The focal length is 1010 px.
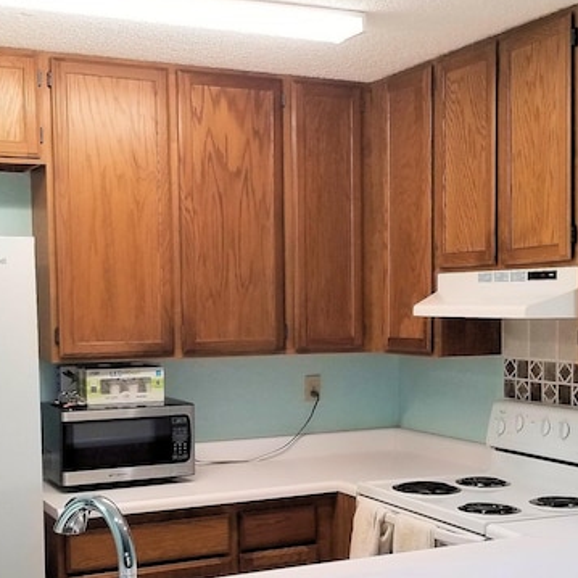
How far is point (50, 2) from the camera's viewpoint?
272 centimetres

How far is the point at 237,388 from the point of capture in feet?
13.3

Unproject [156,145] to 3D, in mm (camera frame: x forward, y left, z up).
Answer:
(3550, 456, 491)

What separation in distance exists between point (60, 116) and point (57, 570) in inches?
58.2

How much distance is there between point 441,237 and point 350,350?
63 cm

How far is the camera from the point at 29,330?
3050mm

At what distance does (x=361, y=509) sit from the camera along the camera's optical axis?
3262mm

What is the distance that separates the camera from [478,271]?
331 cm

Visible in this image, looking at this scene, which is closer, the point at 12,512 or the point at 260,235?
the point at 12,512

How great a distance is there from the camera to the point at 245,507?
340 cm

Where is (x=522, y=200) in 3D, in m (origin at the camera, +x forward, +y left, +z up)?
(3.12, -0.71, 0.27)

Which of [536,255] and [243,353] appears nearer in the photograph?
[536,255]

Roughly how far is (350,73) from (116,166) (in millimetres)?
919

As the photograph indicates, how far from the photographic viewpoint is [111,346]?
346 cm

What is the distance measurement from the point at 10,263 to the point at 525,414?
178cm

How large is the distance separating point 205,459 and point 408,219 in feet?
3.99

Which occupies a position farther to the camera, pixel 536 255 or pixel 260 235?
pixel 260 235

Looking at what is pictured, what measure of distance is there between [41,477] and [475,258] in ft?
5.07

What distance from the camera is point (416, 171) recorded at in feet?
11.9

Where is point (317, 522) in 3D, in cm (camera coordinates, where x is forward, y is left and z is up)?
(352, -10, -82)

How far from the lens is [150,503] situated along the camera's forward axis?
321cm
